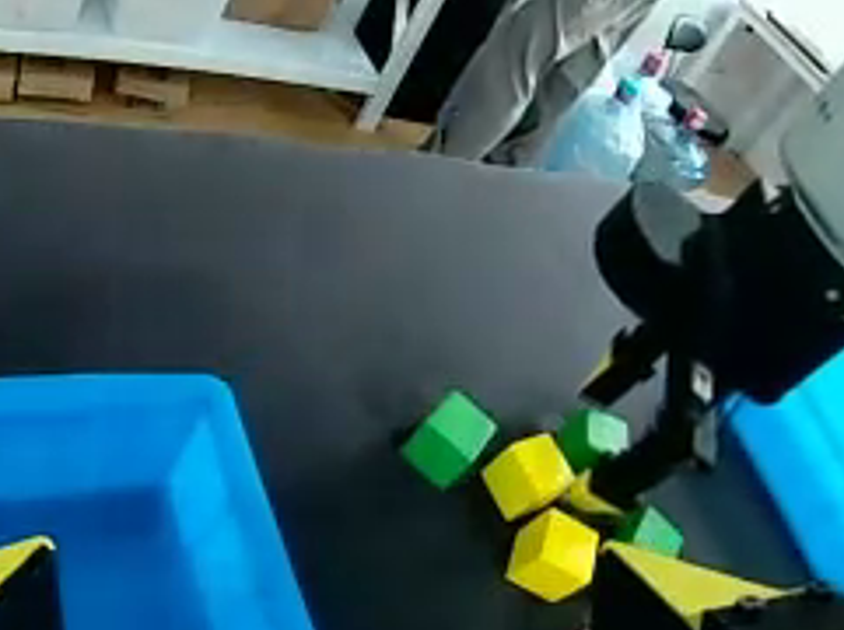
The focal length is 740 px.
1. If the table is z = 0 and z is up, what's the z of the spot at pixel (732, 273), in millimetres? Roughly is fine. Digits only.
159
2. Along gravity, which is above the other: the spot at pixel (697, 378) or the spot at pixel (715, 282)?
spot at pixel (715, 282)
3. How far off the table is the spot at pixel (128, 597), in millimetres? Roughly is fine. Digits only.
0
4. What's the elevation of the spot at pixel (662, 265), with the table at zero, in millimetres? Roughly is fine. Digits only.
149
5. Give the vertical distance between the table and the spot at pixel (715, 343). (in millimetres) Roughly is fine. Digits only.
137
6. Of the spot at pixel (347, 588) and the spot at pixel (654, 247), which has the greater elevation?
spot at pixel (654, 247)
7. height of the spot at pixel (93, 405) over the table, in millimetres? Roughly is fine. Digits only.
64
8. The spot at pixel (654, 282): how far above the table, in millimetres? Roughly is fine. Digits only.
140
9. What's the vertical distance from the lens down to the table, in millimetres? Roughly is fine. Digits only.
274
